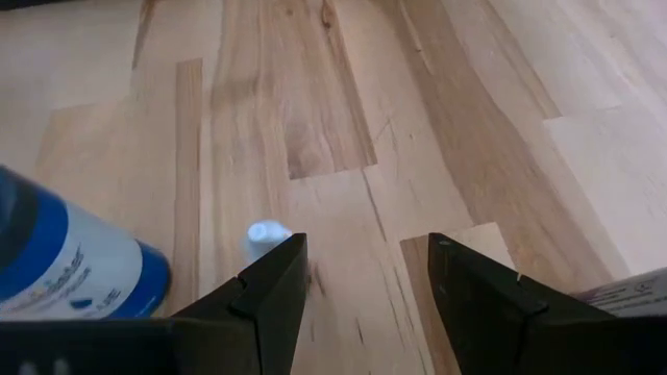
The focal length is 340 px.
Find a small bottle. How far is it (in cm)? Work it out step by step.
Pixel: (267, 233)
Edge pixels: (245, 249), (279, 224)
Size in the image = √((279 − 245)² + (249 − 224)²) = 42 px
Real size ≈ 1.9 cm
Depth = focal length × real size / size in the image = 340 × 1.9 / 42 = 15.4 cm
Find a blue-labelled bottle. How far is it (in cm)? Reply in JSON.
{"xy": [81, 272], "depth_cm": 9.8}
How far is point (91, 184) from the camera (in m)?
0.169
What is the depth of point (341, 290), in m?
0.139
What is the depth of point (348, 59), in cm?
19.9
